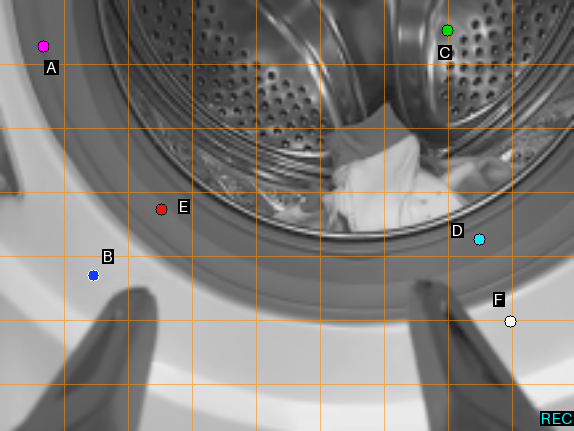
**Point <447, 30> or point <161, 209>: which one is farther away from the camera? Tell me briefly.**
It would be point <447, 30>.

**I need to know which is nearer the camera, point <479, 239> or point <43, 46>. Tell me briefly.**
Point <43, 46>, I think.

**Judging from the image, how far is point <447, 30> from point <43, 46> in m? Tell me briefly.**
I'd say 0.446 m.

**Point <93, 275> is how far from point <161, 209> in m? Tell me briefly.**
It's about 0.062 m.

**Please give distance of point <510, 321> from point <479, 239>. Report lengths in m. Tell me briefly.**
0.055 m

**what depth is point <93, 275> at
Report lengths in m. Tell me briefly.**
0.383 m, roughly.

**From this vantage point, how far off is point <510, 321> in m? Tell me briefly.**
Looks like 0.386 m.

